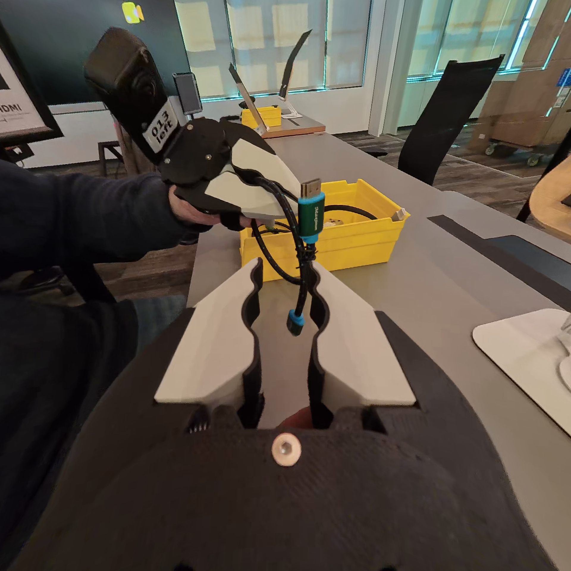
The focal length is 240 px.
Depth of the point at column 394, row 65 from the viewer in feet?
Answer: About 13.0 ft from the camera.
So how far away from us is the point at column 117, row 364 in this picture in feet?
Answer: Estimated at 1.0 ft.
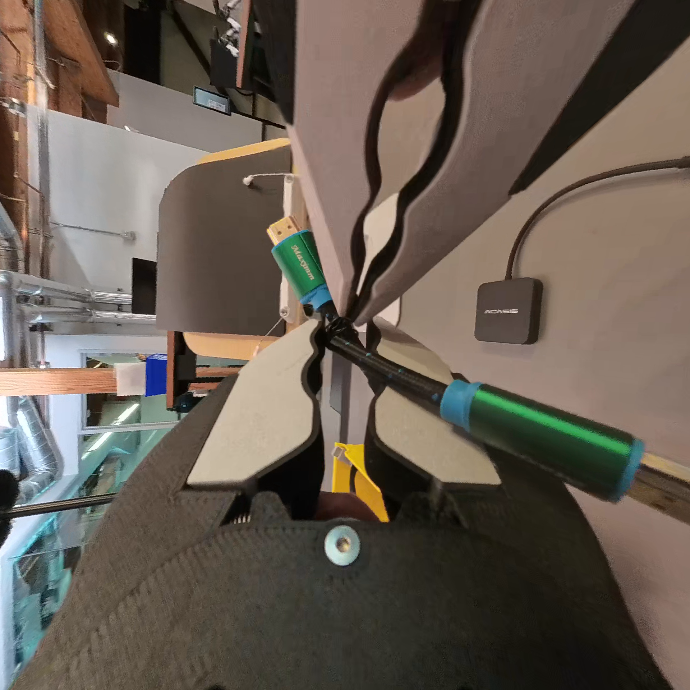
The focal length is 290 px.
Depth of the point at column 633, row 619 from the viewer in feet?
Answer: About 0.6 ft from the camera.
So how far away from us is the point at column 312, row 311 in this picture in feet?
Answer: Estimated at 0.4 ft.
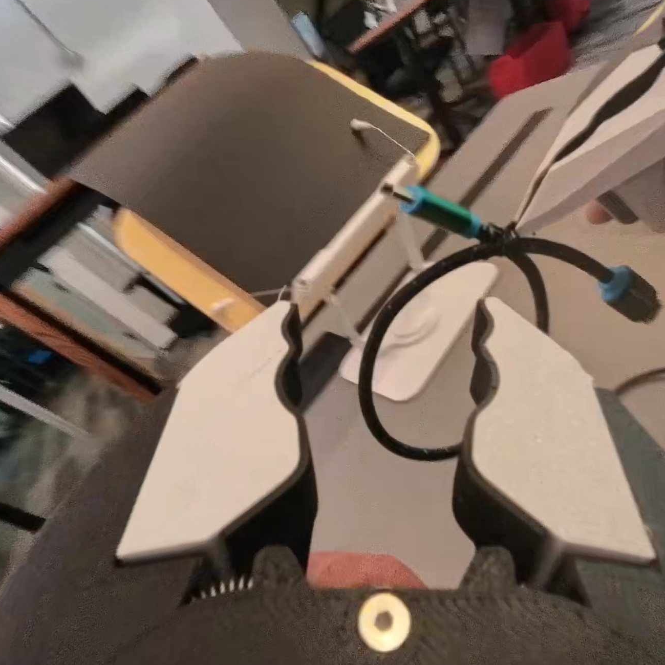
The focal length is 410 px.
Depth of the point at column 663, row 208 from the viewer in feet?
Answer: About 0.5 ft from the camera.
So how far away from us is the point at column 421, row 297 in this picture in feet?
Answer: Estimated at 1.9 ft.
